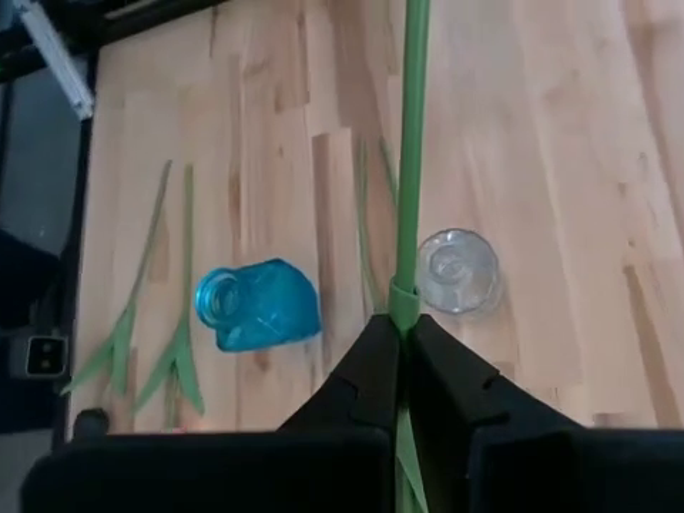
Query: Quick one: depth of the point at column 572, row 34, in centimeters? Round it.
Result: 42 cm.
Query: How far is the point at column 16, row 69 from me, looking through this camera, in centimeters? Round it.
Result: 72 cm.
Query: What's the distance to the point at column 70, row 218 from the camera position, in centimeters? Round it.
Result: 61 cm.
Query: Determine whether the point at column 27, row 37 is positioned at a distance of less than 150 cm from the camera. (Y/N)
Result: Y.
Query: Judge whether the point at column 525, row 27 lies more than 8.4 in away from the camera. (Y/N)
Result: Y.
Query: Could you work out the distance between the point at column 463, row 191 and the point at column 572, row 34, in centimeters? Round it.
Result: 18 cm.
